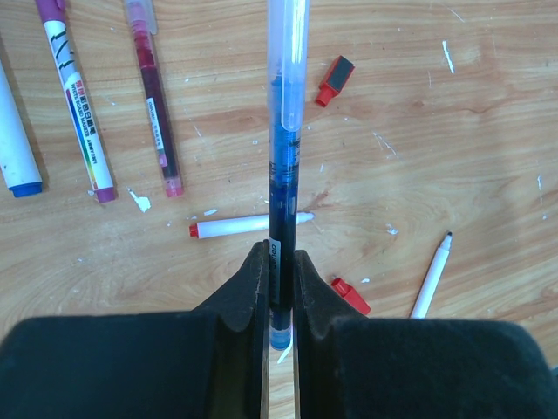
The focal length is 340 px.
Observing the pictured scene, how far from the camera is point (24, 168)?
0.177 metres

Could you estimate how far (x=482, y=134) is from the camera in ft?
0.921

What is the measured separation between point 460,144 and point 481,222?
0.225 feet

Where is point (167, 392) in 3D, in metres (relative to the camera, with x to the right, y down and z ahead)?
(-0.012, 0.018, 0.034)

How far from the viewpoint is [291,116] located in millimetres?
99

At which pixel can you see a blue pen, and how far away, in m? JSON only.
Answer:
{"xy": [283, 166], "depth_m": 0.106}

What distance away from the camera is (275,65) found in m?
0.094

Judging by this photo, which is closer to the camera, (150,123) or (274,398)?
(150,123)

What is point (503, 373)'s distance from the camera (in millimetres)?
31

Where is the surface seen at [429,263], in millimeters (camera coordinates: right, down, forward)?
(116, 40, 272)

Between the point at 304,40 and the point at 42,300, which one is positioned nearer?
the point at 304,40

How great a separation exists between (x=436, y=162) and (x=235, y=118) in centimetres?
16.1

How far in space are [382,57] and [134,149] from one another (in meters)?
0.185

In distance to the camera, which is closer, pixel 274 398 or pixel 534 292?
pixel 274 398

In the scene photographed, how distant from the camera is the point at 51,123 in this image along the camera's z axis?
0.625 ft

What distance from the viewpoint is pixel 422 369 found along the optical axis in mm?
31

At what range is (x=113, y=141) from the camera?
201 mm

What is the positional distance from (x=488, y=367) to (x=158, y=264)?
0.676 ft
